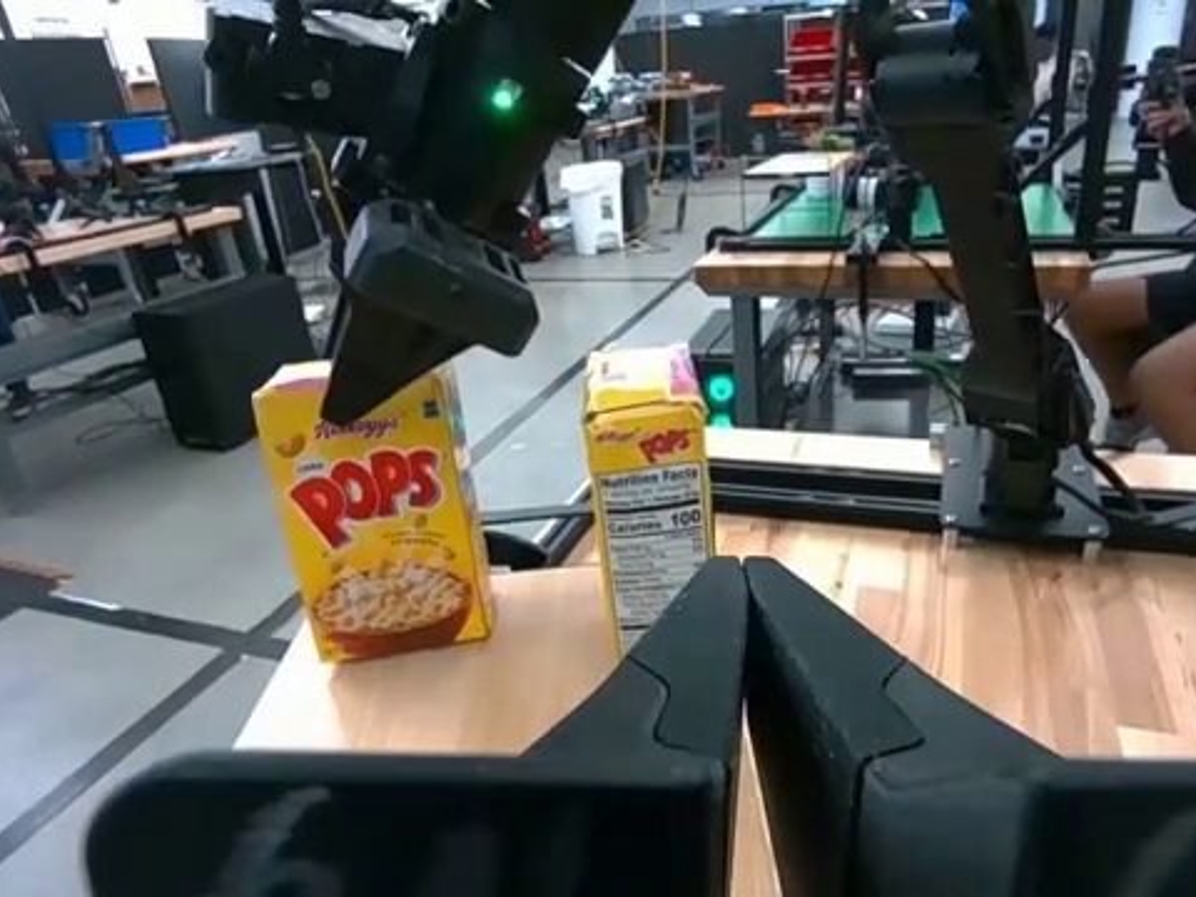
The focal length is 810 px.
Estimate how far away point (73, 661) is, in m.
2.051
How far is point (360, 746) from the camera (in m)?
0.306
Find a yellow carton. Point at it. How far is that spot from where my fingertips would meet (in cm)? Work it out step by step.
Where the fingertips would meet: pixel (750, 596), depth: about 11.0 cm
Yellow carton: pixel (374, 474), depth: about 32.2 cm
Ahead = object depth - fingertip depth = 32.2 - 11.0 = 21.2 cm
Right of the fingertips: about -13.0 cm
Down from the fingertips: about -1.2 cm
Distance = sqrt(ahead^2 + right^2 + down^2) = sqrt(21.2^2 + (-13.0)^2 + (-1.2)^2) = 24.9 cm
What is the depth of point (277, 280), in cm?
335.3
